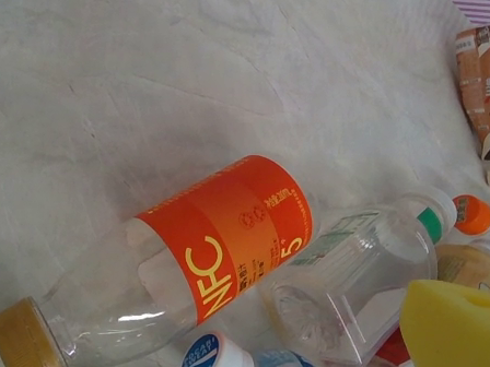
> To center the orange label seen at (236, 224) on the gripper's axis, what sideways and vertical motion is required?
0.024 meters right, then 0.046 meters down
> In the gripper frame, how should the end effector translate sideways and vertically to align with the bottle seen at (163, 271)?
0.009 meters left, then 0.056 meters down
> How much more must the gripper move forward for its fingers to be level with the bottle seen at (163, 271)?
0.070 meters
